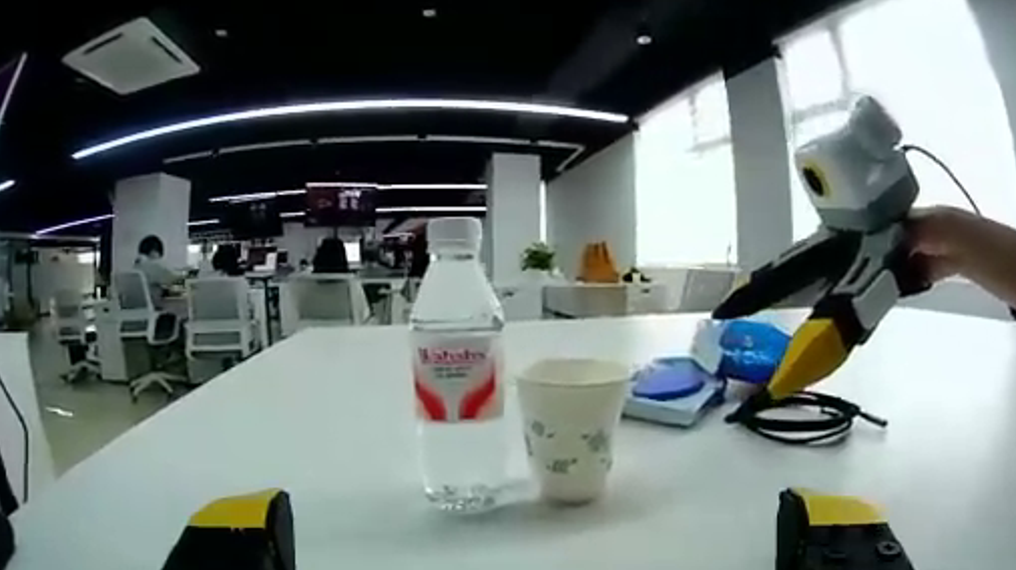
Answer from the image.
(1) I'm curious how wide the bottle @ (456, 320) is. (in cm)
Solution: 4.9
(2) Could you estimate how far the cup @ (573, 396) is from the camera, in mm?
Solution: 239
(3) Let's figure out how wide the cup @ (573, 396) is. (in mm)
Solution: 55
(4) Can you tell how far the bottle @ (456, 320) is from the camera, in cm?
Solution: 22.7
